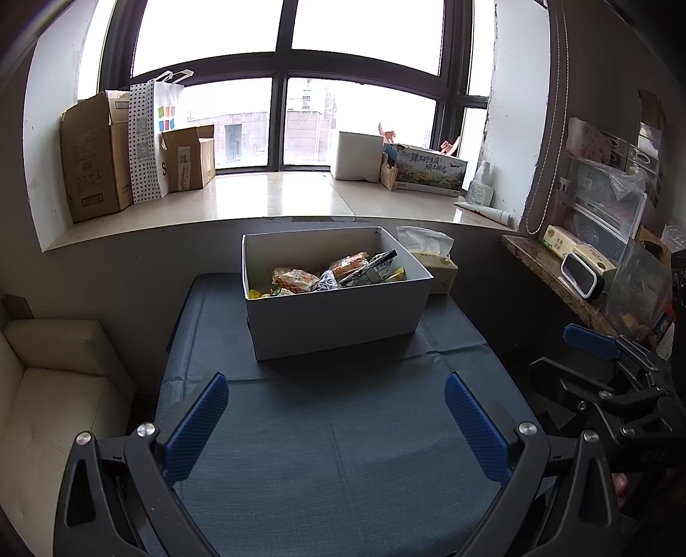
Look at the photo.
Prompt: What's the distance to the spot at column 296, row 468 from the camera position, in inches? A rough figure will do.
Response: Maybe 10 in.

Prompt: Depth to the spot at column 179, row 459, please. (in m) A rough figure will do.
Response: 0.06 m from the camera.

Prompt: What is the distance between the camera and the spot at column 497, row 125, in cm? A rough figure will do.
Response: Maybe 66 cm.

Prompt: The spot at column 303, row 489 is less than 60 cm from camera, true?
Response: Yes

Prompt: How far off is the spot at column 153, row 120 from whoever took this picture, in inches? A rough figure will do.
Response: It's roughly 19 in from the lens.

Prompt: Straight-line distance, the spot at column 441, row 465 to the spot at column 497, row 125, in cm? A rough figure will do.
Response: Around 101 cm, point to point.

